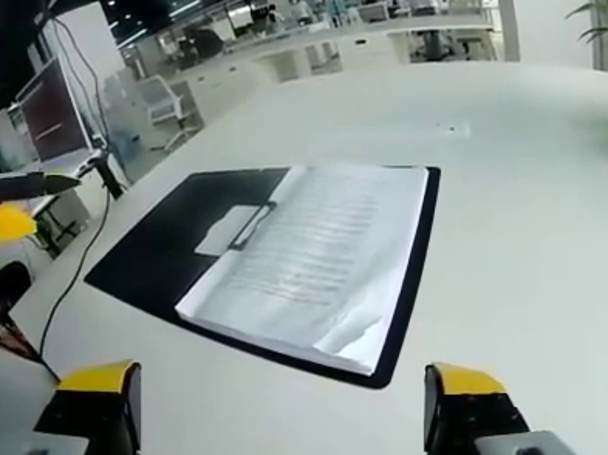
Q1. what depth is the point at (508, 232) at
(1) 30.2 centimeters (2) 14.3 centimeters (3) 6.8 centimeters
A1. (1) 30.2 centimeters

Q2. Compute the depth of the point at (403, 51) in camera coordinates.
(1) 266.2 centimeters (2) 409.7 centimeters (3) 172.9 centimeters
A2. (1) 266.2 centimeters

Q3. How far does the point at (93, 308) lie from the point of view of this shot?
(1) 62.2 centimeters (2) 38.0 centimeters (3) 14.2 centimeters (4) 23.2 centimeters
A3. (2) 38.0 centimeters

Q4. Distance, the point at (265, 51) to the point at (508, 232)?
(1) 169.6 centimeters (2) 97.6 centimeters (3) 294.9 centimeters (4) 512.7 centimeters
A4. (3) 294.9 centimeters

Q5. With the point at (107, 254) as zero, what's the depth of the point at (265, 51)?
(1) 100.4 centimeters (2) 485.2 centimeters (3) 220.7 centimeters (4) 45.7 centimeters
A5. (3) 220.7 centimeters

Q6. How far into the scene is the point at (341, 429), counting from the camera?
(1) 2.0 centimeters (2) 20.1 centimeters (3) 9.2 centimeters (4) 4.2 centimeters
A6. (2) 20.1 centimeters

